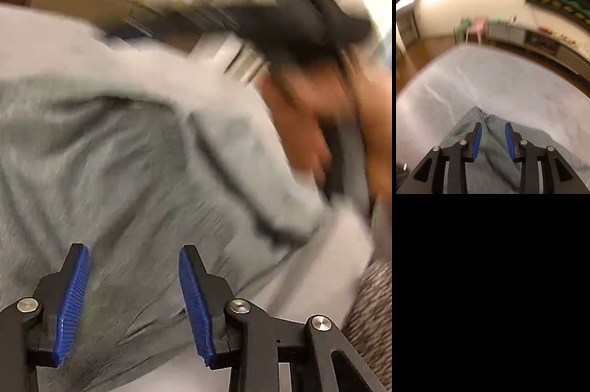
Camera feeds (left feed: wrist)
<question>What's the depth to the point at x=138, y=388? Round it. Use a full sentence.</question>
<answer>The z-distance from the camera to the point at x=138, y=388 is 16 centimeters.</answer>
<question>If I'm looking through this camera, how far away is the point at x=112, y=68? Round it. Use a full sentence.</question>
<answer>From where the picture was taken, the point at x=112, y=68 is about 43 centimeters away.</answer>
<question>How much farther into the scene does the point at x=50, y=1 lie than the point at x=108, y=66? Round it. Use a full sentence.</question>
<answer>In this image, the point at x=50, y=1 is behind the point at x=108, y=66 by roughly 64 centimeters.</answer>
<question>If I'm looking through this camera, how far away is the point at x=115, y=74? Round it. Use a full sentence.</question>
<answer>Looking through the camera, the point at x=115, y=74 is about 43 centimeters away.</answer>
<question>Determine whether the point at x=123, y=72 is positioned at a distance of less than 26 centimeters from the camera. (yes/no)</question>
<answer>No</answer>
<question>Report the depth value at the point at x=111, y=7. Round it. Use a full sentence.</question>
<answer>From the lens, the point at x=111, y=7 is about 131 centimeters away.</answer>
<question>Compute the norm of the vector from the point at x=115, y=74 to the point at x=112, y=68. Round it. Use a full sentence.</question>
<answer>The vector from the point at x=115, y=74 to the point at x=112, y=68 has a length of 2 centimeters.</answer>
